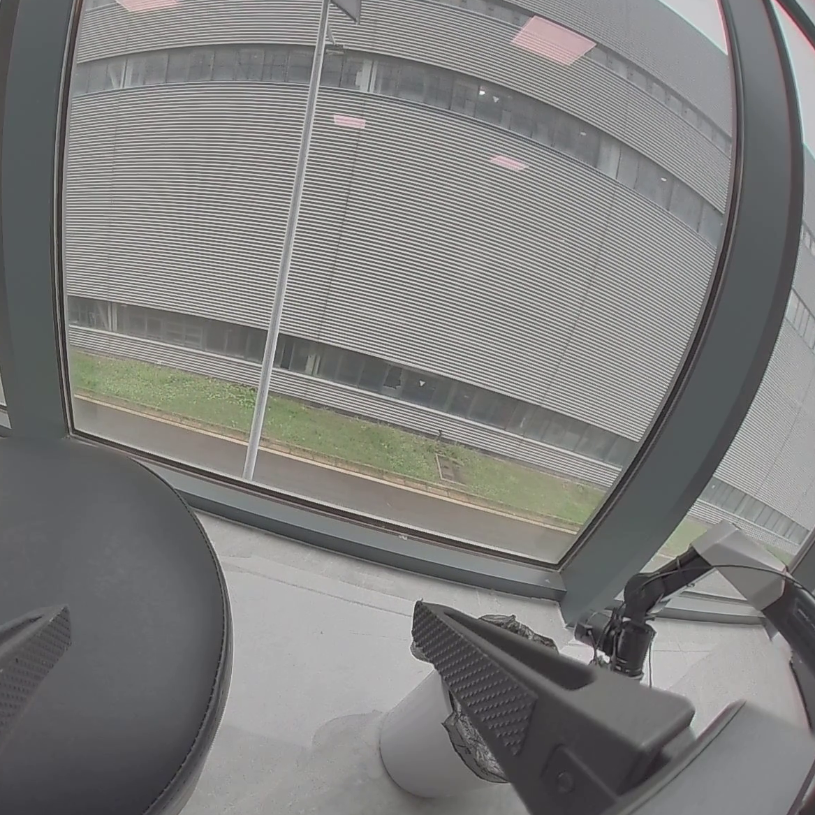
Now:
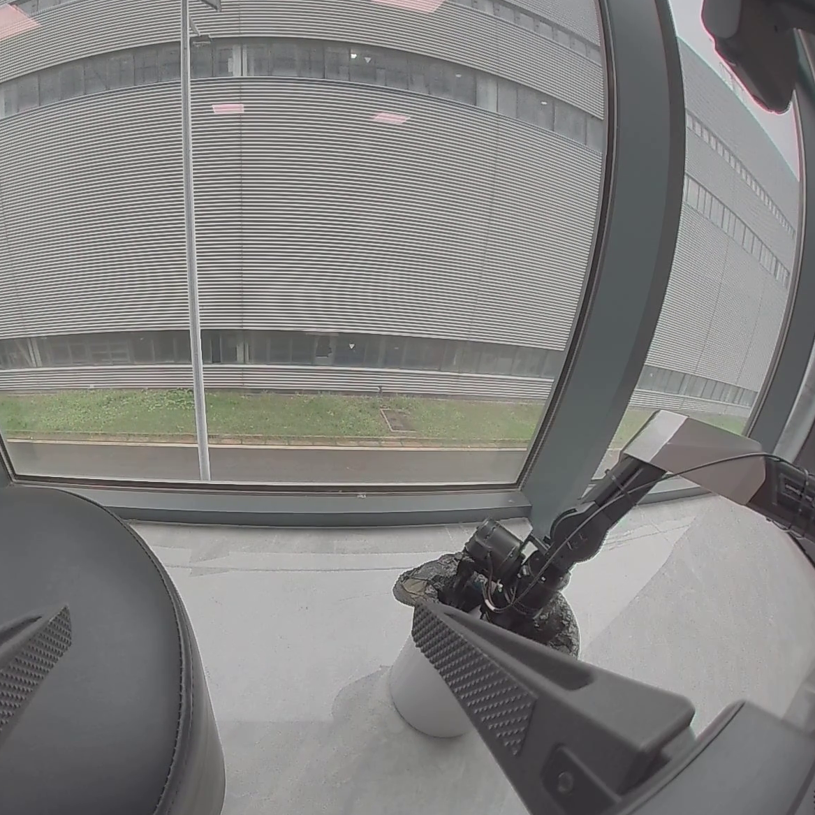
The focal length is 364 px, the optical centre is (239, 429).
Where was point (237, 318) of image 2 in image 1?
[315, 329]
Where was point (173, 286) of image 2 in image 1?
[261, 284]
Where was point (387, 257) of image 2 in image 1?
[478, 302]
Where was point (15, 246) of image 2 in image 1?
[116, 213]
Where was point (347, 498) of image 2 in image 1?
[381, 533]
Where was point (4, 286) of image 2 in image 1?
[97, 249]
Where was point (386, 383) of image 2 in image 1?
[449, 427]
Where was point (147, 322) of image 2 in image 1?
[228, 314]
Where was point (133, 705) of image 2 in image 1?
[160, 688]
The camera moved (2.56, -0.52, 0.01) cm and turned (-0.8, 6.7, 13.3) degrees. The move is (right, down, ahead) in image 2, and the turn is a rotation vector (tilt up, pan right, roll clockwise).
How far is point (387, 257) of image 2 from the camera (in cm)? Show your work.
In image 1: (478, 302)
Lens distortion: too large to triangulate
Depth ~ 56.7 cm
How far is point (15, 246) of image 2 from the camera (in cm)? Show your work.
In image 1: (116, 213)
Lens distortion: too large to triangulate
Depth ~ 55.7 cm
